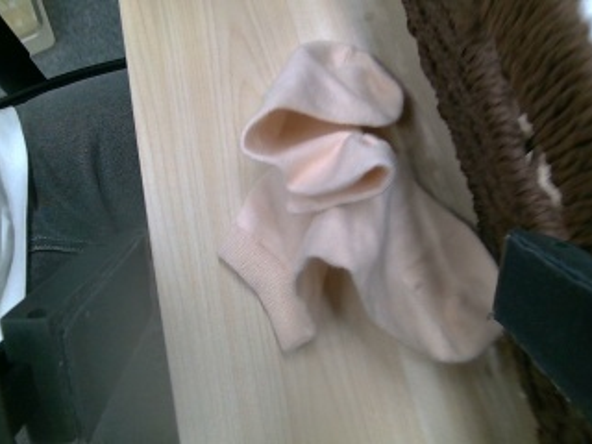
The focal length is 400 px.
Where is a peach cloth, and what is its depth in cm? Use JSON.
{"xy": [337, 211], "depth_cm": 17.0}
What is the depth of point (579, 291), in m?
0.067
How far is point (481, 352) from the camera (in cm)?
16.1
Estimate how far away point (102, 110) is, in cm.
34.3
